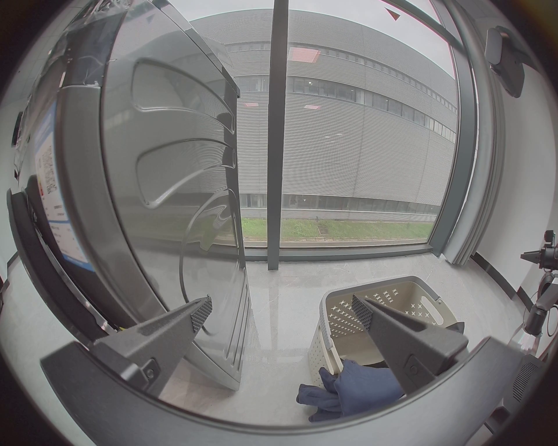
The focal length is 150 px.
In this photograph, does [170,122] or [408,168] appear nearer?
[170,122]

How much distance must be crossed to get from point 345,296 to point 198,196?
41.0 centimetres

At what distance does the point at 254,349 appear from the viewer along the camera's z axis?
476 millimetres

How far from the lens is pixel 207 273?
0.220m

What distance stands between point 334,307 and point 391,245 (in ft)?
3.313

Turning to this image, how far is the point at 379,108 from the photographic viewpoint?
2.043 feet

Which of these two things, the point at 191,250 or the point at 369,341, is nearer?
the point at 191,250

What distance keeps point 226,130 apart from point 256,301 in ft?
2.320

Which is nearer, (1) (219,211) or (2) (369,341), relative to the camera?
(1) (219,211)

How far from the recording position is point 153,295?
0.102m

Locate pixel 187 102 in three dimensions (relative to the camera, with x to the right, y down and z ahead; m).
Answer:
(-0.106, -0.140, 0.130)

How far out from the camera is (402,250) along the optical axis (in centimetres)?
98.7

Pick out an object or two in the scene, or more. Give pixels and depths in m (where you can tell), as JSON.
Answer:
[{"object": "dark grey washing machine", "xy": [174, 174], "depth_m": 0.133}, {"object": "navy garment", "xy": [360, 386]}, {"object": "beige laundry basket", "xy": [429, 290]}]

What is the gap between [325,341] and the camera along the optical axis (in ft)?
0.815

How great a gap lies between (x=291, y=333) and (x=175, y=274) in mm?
594

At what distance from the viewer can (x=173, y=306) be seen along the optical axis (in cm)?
12.8

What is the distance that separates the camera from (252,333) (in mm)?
536

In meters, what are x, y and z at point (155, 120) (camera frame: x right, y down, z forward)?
(-0.105, -0.087, 0.091)
